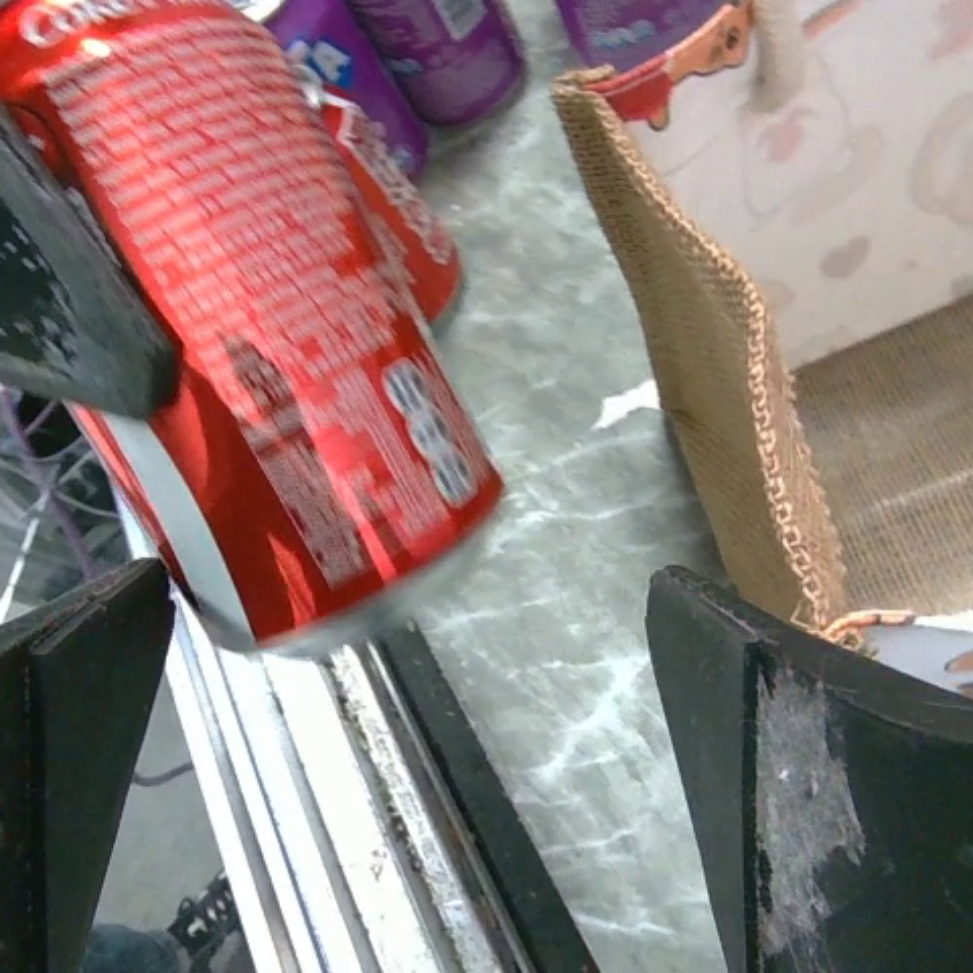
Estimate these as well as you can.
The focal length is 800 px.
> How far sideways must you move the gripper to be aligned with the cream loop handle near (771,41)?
7.8 centimeters right
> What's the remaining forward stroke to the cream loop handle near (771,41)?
11.0 centimeters
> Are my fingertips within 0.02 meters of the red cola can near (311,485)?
no
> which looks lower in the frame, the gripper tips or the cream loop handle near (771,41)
the gripper tips
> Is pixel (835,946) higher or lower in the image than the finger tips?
lower
